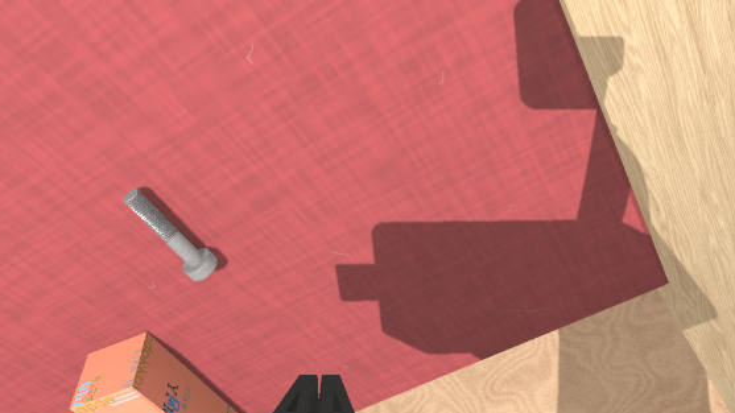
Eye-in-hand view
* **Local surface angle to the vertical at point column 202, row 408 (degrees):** 0
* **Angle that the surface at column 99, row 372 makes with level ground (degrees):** 90
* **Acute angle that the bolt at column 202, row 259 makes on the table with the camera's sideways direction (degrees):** 63
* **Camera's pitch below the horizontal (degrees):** 52
